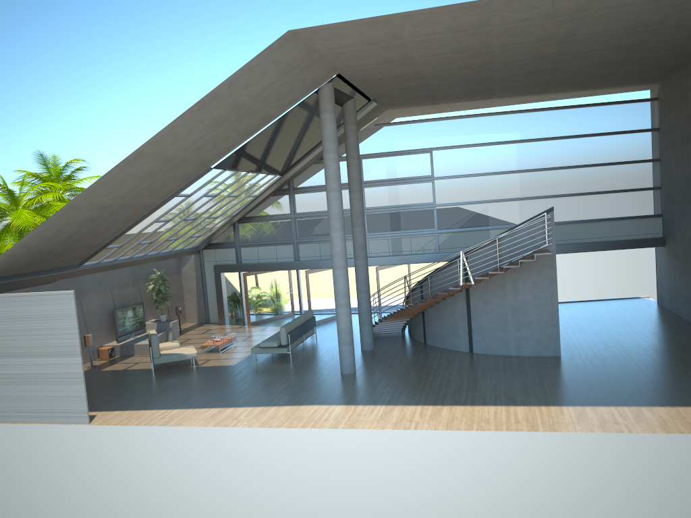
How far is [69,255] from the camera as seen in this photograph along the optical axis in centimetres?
1482

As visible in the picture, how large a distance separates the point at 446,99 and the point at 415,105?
112cm

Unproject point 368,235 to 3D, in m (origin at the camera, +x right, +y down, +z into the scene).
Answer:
(0.79, -0.79, 20.42)

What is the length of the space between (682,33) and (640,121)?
270 inches

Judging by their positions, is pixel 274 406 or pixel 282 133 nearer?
pixel 274 406

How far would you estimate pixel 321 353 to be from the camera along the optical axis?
659 inches

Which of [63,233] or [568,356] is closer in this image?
[63,233]

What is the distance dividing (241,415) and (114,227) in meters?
6.05

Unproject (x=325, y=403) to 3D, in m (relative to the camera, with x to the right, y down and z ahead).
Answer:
(-0.41, 2.99, 12.40)

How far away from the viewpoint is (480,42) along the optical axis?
1215 centimetres

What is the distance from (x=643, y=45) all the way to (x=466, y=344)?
8.20 metres

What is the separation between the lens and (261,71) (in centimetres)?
1131

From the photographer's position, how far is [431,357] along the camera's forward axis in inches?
605

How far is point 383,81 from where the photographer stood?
49.9 feet

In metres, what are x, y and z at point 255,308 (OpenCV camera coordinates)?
(-3.32, 1.83, 22.02)

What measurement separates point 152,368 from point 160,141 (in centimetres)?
711

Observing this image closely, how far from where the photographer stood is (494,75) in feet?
51.2

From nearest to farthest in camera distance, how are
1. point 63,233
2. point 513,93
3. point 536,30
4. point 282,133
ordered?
point 536,30 → point 63,233 → point 282,133 → point 513,93

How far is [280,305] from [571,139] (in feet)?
38.8

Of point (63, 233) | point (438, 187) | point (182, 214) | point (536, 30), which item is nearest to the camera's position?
point (536, 30)

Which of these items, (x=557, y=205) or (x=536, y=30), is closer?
(x=536, y=30)

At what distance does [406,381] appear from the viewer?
13.5m

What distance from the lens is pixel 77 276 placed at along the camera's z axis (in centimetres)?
1636
